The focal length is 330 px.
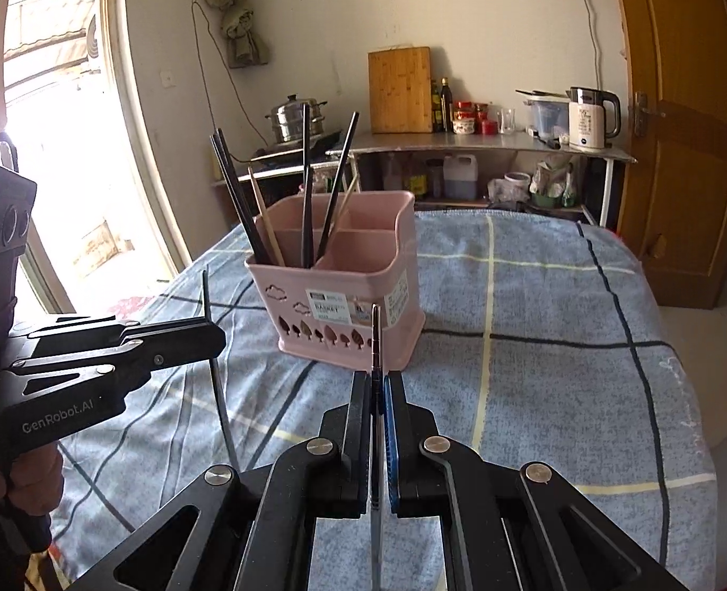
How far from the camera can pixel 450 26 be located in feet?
3.546

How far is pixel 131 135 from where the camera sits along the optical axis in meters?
1.018

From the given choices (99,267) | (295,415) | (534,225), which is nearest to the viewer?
(295,415)

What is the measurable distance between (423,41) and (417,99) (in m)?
0.316

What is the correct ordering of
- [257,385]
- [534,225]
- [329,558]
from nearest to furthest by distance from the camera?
[329,558] < [257,385] < [534,225]

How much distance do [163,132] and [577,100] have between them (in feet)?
5.405

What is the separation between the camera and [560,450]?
19.1 centimetres

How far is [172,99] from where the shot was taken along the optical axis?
1.085 metres

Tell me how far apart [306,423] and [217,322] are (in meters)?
0.215

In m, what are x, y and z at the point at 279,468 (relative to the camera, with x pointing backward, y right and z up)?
(-0.069, -0.021, -0.041)

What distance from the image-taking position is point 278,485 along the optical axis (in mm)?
63

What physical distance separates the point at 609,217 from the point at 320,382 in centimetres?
127.5

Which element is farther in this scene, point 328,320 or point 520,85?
point 520,85

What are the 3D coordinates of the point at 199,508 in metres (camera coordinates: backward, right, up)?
(-0.054, -0.036, -0.046)

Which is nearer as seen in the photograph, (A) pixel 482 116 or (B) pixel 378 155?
(A) pixel 482 116

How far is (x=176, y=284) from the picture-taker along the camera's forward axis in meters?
0.520

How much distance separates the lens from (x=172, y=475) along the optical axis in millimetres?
225

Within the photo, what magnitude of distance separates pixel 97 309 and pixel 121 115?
1.905 meters

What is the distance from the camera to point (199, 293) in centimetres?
48.0

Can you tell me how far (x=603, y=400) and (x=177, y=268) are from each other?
1656mm

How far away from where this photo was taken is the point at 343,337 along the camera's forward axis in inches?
11.84

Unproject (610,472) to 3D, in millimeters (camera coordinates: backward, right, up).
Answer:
(-161, 180, -130)
